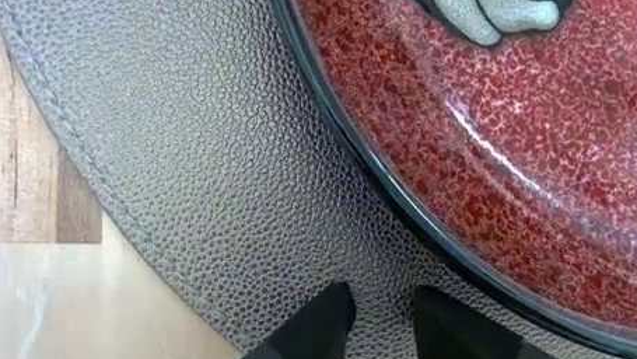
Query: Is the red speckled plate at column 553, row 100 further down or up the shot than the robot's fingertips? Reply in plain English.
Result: The red speckled plate at column 553, row 100 is further up in the shot.
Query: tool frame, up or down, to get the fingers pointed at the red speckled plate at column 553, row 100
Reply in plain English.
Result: In gripper coordinates, the vertical direction toward the red speckled plate at column 553, row 100 is up.
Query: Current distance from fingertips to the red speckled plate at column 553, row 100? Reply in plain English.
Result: The straight-line distance between the gripper tips and the red speckled plate at column 553, row 100 is 7 centimetres.
